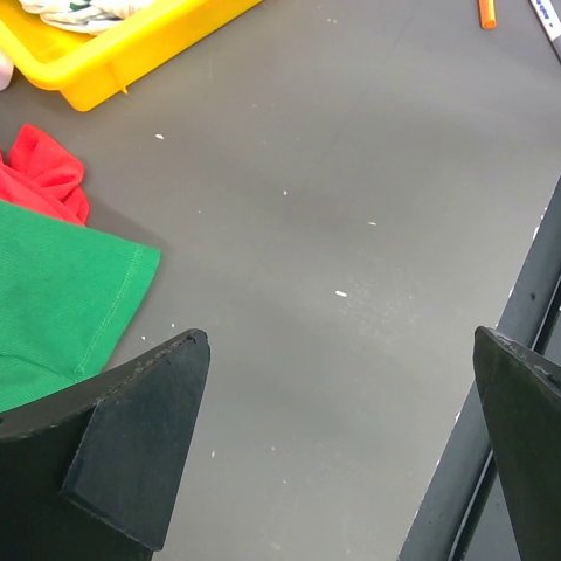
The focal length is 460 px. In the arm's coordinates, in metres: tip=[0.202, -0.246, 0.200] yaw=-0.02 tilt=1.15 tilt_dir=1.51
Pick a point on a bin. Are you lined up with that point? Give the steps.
Bin: at (132, 53)
Going straight down, the gripper lands at: (313, 379)
Error right in the image: about -0.138 m
Error up in the image: about 0.225 m
Image right, in the arm's axes = (cos(yaw), sin(yaw)) = (cos(-0.02), sin(-0.02)) = (1.000, -0.020)
Image up, in the arm's axes = (-sin(yaw), cos(yaw)) = (0.020, 1.000)
Move = error right * image right + error up * image up = -0.138 * (1.000, -0.020) + 0.225 * (0.020, 1.000) = (-0.134, 0.228) m
Goal = tip + move = (0.202, -0.246) + (-0.134, 0.228) = (0.068, -0.018) m
Distance to move = sqrt((-0.134)^2 + 0.228^2) = 0.264 m
Lined up (within 0.02 m)? 0.264 >= 0.02, so no
